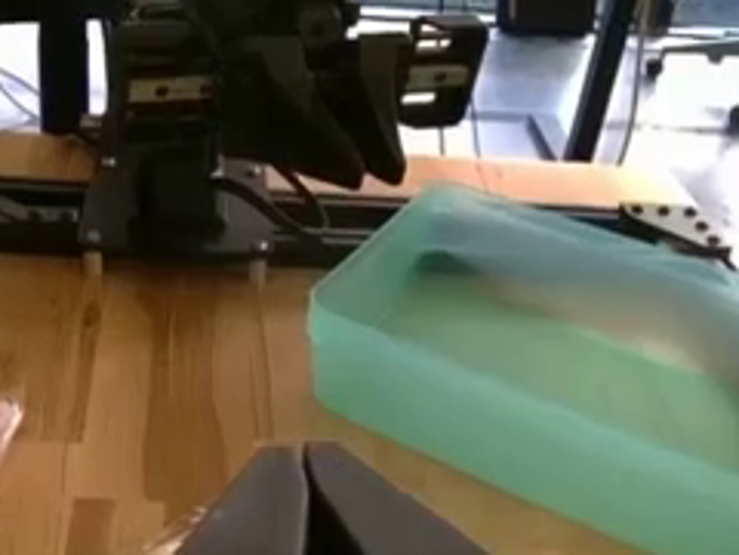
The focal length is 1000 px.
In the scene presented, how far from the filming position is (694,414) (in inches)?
23.11

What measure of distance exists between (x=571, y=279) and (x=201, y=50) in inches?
11.74

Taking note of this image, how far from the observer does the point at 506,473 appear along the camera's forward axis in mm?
506

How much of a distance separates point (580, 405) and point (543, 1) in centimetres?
299.2

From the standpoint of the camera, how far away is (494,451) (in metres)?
0.503

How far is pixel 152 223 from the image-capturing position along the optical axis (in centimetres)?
63.1

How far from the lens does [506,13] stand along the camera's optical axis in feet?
11.159

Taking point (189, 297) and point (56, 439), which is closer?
point (56, 439)

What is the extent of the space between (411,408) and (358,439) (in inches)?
1.35

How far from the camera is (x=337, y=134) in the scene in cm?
44.1

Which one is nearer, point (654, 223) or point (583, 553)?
point (583, 553)

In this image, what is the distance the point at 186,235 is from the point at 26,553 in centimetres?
25.7

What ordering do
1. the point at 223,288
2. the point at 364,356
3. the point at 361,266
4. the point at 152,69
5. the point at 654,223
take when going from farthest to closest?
the point at 654,223 → the point at 223,288 → the point at 361,266 → the point at 364,356 → the point at 152,69

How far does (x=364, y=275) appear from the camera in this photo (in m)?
0.576

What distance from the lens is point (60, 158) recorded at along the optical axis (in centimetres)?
73.5

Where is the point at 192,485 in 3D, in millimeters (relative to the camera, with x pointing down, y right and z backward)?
(101, -87, -477)

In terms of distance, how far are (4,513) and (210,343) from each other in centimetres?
17.1

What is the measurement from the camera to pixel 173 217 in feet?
2.074

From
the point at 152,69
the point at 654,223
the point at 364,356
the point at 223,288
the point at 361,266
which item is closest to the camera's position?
the point at 152,69

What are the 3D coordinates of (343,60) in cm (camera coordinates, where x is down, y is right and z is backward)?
(-9.8, -1.4, -45.5)

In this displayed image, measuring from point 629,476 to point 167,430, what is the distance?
0.224 m

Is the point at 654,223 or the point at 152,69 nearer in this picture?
the point at 152,69

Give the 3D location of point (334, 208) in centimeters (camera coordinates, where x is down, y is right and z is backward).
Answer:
(-4.8, -2.7, -70.6)
